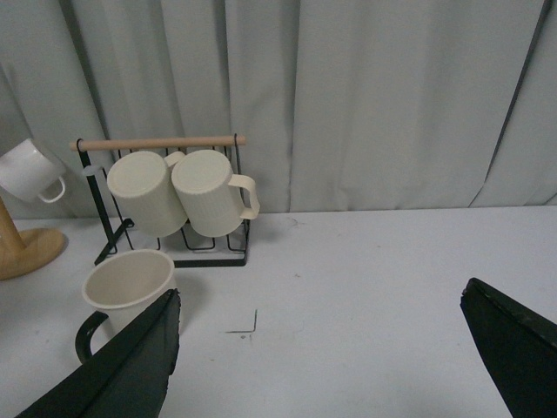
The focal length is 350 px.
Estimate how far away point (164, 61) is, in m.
0.478
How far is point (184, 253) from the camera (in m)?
0.538
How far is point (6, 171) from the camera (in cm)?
47.2
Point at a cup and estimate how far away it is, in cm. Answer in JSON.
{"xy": [127, 283], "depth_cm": 41.7}
